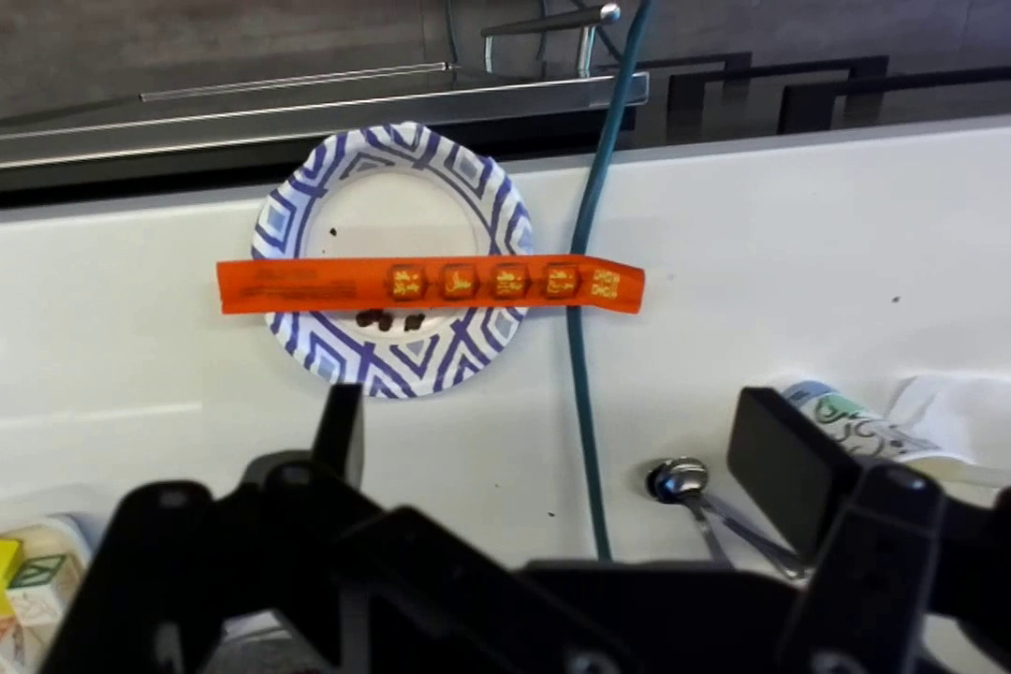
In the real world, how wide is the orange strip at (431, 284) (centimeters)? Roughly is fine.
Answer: 3 centimeters
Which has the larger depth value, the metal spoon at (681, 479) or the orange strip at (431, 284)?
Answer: the metal spoon
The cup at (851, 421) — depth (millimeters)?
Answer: 380 millimeters
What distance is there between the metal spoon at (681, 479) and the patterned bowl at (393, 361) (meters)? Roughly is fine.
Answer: 0.21 meters
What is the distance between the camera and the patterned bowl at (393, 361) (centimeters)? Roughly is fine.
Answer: 40 centimeters
